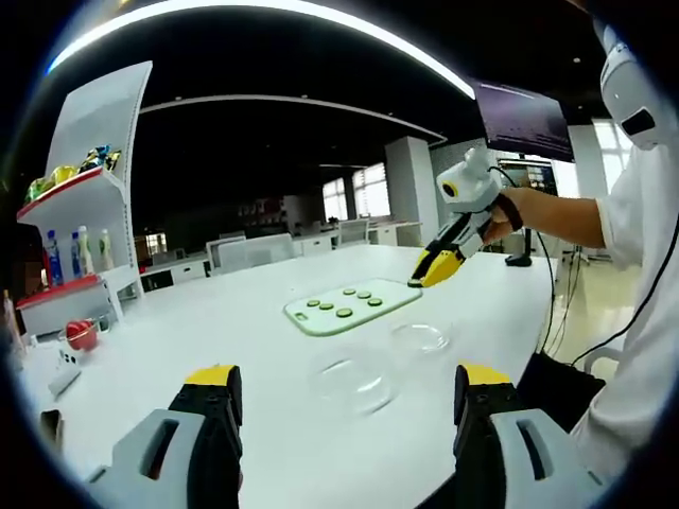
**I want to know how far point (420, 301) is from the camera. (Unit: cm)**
44.2 cm

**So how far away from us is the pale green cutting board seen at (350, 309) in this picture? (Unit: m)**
0.433 m

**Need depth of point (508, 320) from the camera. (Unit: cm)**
28.9 cm

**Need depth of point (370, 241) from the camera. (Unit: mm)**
3408 mm

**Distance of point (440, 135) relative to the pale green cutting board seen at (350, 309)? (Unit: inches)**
197.9 in

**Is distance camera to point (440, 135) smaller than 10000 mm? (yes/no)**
yes

